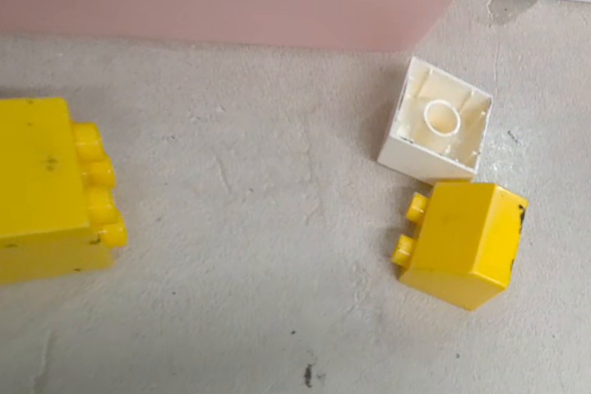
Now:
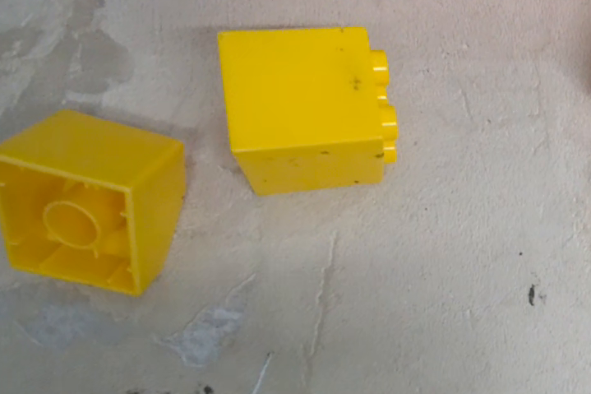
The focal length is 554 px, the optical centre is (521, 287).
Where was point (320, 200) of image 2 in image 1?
[26, 295]
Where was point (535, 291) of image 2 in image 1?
[312, 371]
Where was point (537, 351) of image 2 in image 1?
out of view
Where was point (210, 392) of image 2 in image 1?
out of view
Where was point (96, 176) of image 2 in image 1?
out of view
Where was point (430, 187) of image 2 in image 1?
[177, 268]
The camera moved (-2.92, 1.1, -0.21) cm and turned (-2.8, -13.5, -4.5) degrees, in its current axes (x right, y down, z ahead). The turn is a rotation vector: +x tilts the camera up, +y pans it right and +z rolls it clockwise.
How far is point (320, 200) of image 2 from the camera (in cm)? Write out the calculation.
In image 1: (26, 295)
Lens distortion: small
Corrected for the turn = (26, 295) rotated by (2.8, 13.5, 4.5) degrees = (224, 240)
Disparity in x = 224 − 320 = -96 px
Pixels from centre = 224 − 521 = -297 px
Depth = (focal length × move right − pixels from centre × move ahead) ÷ disparity = (554 × (-2.92) − (-297) × (-0.21)) ÷ (-96) = (-1617.68 − 62.37) ÷ (-96) = -1680.05 ÷ (-96) = 17.5 cm
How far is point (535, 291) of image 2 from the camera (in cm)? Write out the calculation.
In image 1: (312, 371)
Lens distortion: small, but non-square pixels can throw off triangulation
Estimated depth ≈ 18.6 cm
